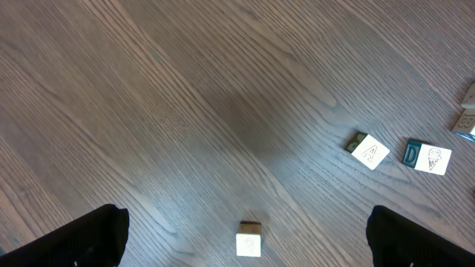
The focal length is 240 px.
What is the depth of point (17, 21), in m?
0.355
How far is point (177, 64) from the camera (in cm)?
32.4
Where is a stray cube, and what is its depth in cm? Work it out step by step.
Location: (248, 236)
Edges: (236, 239), (260, 239)
Size in pixels = 260 - 236 = 24 px
Physical size ~ 3.0 cm
Depth = focal length * physical size / size in pixels = 240 * 3.0 / 24 = 30.0 cm
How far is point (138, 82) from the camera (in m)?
0.335
